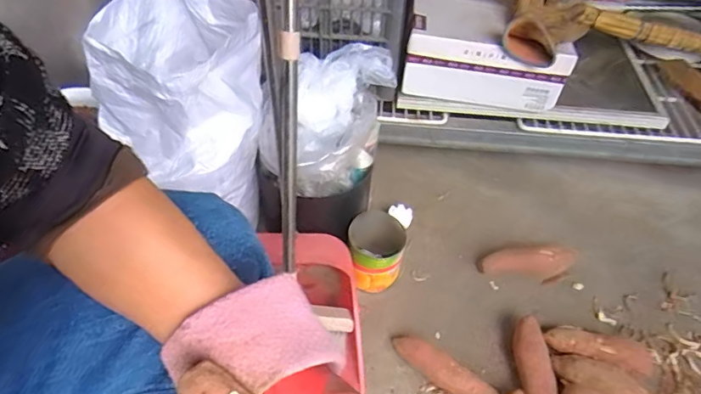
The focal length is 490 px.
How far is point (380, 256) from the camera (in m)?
0.833
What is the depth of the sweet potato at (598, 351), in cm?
81.0
